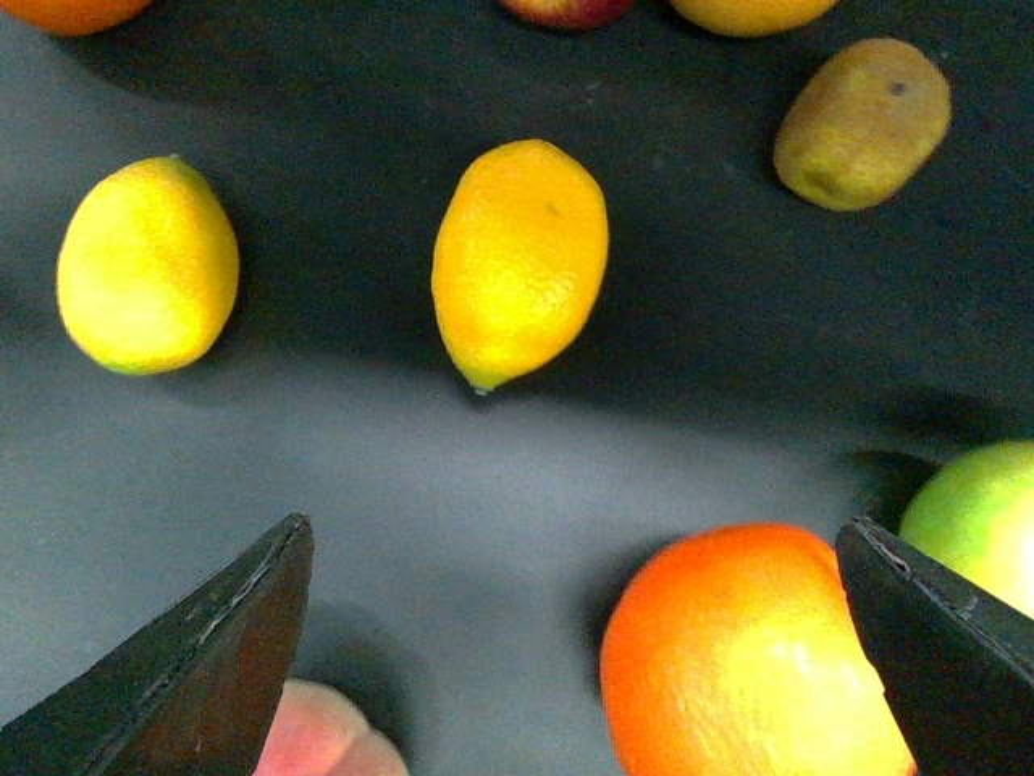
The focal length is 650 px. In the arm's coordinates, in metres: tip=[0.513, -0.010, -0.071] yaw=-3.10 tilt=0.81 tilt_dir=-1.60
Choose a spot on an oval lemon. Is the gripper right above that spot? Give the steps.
Oval lemon: pixel (519, 261)
Going straight down, the gripper lands at: (504, 566)
Gap right in the picture ≈ -0.001 m
Gap up in the picture ≈ 0.092 m
Picture right, in the arm's axes = (cos(yaw), sin(yaw)) = (cos(-3.10), sin(-3.10)) = (-0.999, -0.042)
Picture up, in the arm's axes = (-sin(yaw), cos(yaw)) = (0.042, -0.999)
Move = gap right · picture right + gap up · picture up = -0.001 · (-0.999, -0.042) + 0.092 · (0.042, -0.999) = (0.005, -0.092) m
New position = tip + move = (0.513, -0.010) + (0.005, -0.092) = (0.518, -0.102) m
Distance to move = √(0.005² + (-0.092)²) = 0.092 m
Lined up (within 0.02 m)? 0.092 ≥ 0.02, so no
